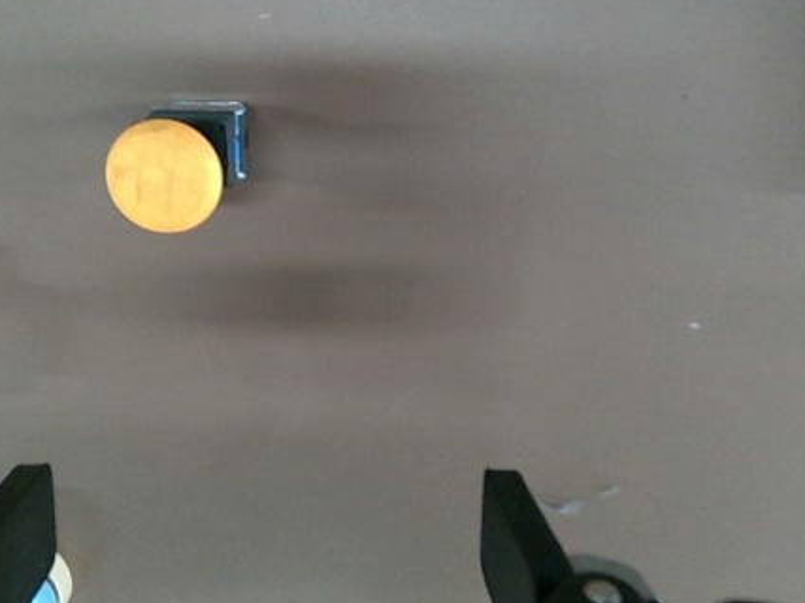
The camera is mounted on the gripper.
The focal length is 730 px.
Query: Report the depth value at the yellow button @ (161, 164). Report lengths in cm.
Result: 24.1 centimeters
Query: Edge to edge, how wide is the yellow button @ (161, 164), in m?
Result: 0.039 meters
